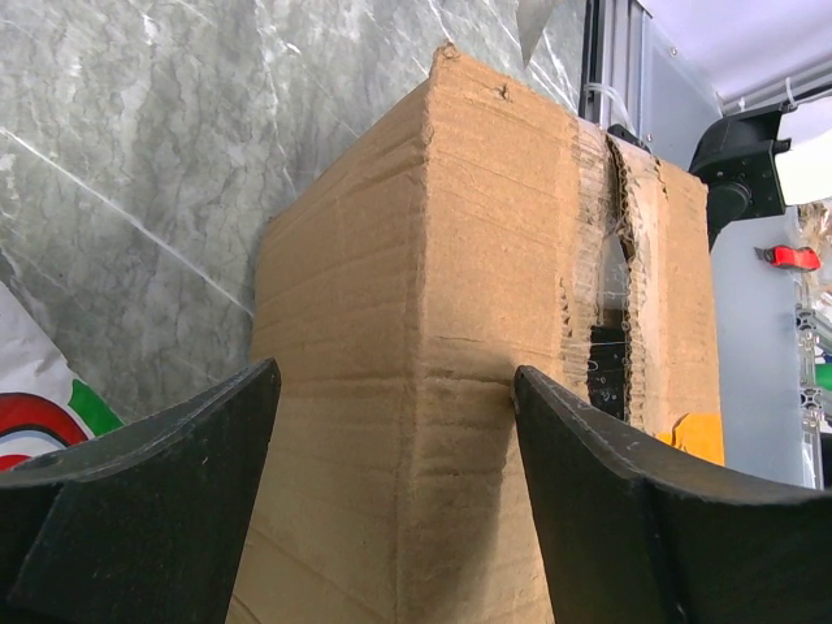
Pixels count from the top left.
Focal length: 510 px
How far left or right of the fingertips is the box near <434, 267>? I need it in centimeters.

1.1 cm to the right

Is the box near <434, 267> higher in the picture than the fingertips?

yes

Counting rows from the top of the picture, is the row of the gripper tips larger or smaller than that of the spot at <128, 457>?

smaller

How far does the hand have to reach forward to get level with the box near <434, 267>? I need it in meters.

0.012 m

